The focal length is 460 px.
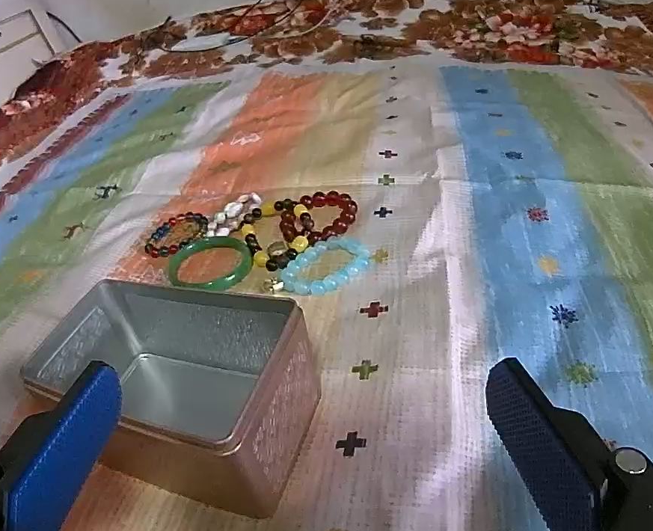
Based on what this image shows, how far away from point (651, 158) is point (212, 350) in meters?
0.532

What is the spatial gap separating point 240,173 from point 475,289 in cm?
30.5

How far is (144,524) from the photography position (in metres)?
0.202

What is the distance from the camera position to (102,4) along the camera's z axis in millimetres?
1098

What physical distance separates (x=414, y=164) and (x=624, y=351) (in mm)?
292

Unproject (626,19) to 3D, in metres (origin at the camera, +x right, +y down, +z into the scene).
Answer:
(0.711, -0.561, 0.792)

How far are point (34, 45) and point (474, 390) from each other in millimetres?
1472

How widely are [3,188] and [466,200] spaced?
67.1 centimetres

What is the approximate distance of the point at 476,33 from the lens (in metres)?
0.848

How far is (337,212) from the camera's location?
430mm

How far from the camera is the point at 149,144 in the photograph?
618 millimetres

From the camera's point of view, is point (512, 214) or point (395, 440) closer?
point (395, 440)

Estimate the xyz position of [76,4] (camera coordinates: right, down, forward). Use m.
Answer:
(-0.770, -0.800, 1.100)

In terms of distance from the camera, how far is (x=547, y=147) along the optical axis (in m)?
0.480

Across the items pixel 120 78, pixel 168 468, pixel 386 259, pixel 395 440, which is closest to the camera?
pixel 168 468

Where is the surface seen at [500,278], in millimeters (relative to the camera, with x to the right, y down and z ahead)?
(132, 11, 332)

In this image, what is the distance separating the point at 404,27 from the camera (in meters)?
0.898

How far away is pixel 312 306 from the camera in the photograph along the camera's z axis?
0.337 metres

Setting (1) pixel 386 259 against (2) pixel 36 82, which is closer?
(1) pixel 386 259

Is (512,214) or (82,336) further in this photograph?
(512,214)

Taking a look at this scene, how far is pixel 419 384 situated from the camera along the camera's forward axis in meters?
0.258

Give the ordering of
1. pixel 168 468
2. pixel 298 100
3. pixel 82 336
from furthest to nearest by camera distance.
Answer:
1. pixel 298 100
2. pixel 82 336
3. pixel 168 468

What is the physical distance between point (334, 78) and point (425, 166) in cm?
34.5
